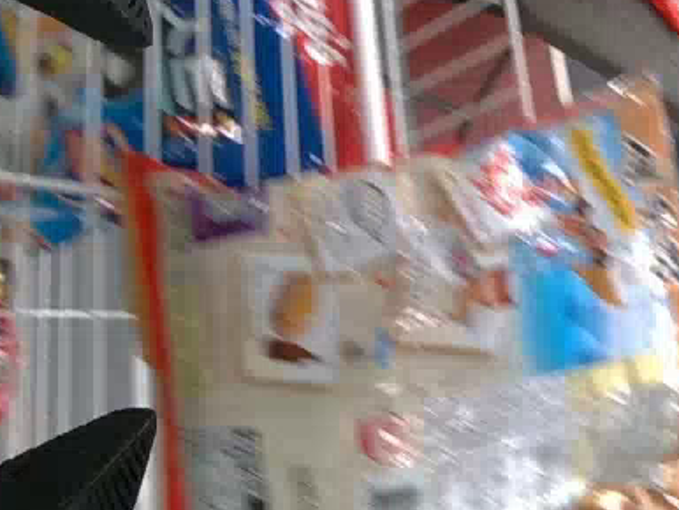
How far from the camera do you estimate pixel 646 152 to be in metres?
0.24

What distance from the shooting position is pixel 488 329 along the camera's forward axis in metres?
0.22

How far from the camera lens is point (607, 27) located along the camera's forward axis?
109.1 centimetres

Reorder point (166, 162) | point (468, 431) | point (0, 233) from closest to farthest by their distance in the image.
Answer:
point (468, 431)
point (166, 162)
point (0, 233)

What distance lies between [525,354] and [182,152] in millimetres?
225

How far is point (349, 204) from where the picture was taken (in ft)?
0.76

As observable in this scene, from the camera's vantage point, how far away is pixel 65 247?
0.52m

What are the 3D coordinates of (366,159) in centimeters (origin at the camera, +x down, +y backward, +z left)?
(-5.3, -38.4, -1.6)

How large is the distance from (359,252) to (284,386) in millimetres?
48

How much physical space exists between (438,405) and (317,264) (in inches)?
2.31

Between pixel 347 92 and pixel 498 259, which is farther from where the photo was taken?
pixel 347 92

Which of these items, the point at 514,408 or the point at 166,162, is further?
the point at 166,162

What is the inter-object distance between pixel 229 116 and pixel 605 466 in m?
0.25

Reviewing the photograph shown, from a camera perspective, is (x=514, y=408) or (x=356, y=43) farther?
(x=356, y=43)

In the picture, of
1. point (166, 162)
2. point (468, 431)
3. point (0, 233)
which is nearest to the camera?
point (468, 431)

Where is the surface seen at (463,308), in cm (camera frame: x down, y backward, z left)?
(1.7, -21.9, -4.0)

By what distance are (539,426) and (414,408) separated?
41 mm

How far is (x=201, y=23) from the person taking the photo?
37.4cm

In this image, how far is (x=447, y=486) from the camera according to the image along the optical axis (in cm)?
21.9

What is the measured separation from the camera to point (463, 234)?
0.741ft

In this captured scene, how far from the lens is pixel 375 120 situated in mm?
384

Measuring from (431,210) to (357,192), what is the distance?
0.03 metres

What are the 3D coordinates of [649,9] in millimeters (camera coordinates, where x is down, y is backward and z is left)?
(-472, -1244, -593)
